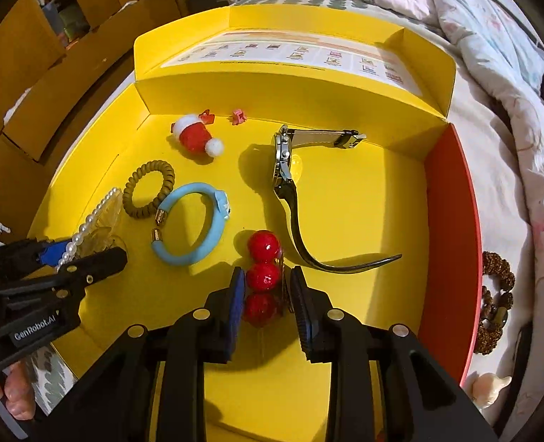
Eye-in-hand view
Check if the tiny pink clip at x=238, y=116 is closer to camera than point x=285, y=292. No
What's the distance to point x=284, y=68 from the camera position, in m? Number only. 0.151
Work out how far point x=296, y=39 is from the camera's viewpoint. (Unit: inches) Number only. 8.4
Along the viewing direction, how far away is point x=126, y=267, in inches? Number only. 5.5
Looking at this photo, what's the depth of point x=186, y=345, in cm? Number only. 6.0
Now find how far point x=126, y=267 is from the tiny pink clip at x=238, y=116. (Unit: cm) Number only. 16.2
